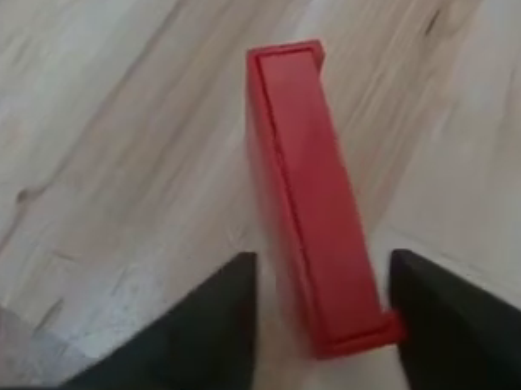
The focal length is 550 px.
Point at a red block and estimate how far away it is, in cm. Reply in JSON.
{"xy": [349, 326], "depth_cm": 9.3}
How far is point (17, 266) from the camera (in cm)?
12.9
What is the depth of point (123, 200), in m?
0.137
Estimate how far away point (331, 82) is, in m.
0.154
